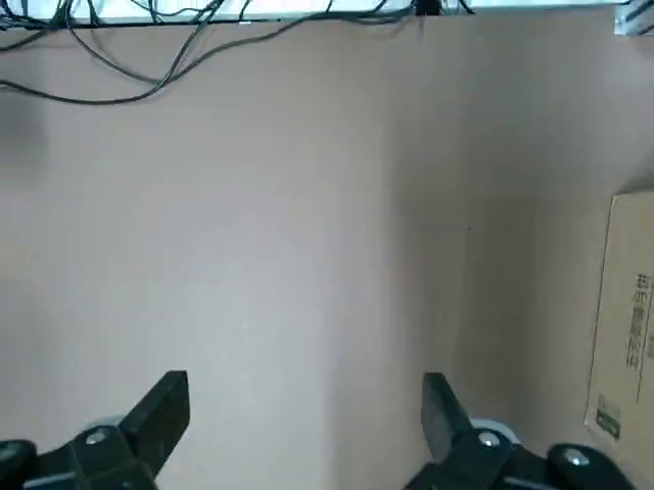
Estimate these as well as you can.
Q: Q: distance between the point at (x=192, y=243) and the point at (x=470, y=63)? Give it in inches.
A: about 18.8 in
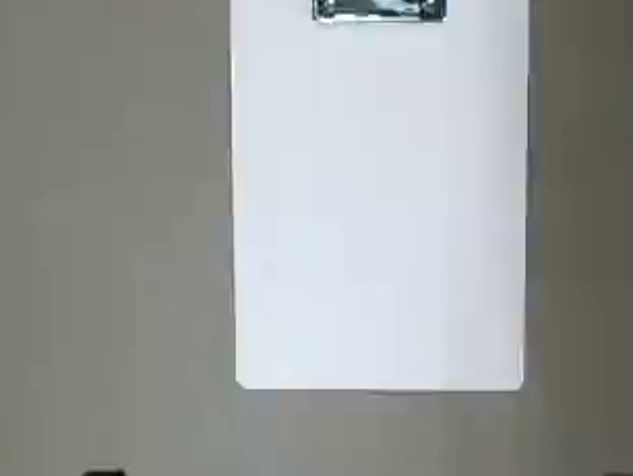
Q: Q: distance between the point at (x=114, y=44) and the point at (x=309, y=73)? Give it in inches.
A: about 5.9 in
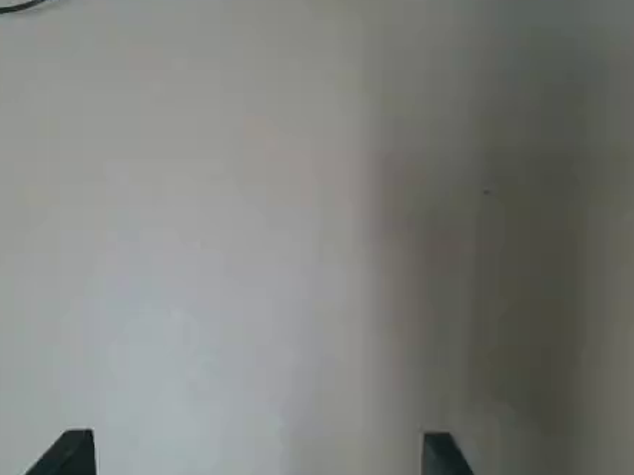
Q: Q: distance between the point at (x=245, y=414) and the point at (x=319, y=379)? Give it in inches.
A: about 3.5 in
